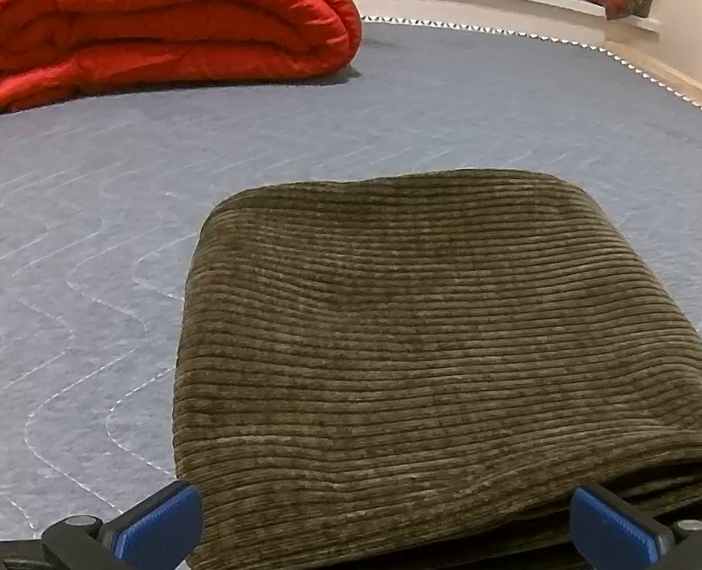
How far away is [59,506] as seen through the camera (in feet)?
0.795

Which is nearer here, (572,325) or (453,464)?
(453,464)

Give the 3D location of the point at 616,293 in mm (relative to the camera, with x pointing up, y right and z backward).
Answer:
(-2, 155, -310)

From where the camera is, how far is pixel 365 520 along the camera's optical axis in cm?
18.8

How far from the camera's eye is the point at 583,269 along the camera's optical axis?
325mm

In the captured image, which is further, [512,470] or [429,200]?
[429,200]

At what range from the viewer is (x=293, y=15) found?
74.0 centimetres

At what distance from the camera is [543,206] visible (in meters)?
0.362

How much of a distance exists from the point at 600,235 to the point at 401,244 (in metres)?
0.133

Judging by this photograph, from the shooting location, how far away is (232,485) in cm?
19.9

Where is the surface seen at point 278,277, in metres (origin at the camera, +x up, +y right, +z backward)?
(0.004, -0.037, -0.292)

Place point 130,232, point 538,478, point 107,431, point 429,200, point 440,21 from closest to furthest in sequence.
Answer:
point 538,478 < point 107,431 < point 429,200 < point 130,232 < point 440,21

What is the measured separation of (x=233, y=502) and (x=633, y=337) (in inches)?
8.92

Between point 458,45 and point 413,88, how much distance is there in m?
0.395

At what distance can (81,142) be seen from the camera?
61.8 cm

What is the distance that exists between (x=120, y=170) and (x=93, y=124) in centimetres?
17.8

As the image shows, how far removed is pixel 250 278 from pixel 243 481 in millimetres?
112

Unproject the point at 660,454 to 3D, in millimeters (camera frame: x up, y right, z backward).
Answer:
(-67, 126, -200)

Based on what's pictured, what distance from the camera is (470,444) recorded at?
0.737 ft

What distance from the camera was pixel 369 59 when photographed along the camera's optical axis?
3.208 feet

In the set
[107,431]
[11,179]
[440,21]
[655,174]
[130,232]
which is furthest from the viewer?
[440,21]

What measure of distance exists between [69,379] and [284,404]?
165mm
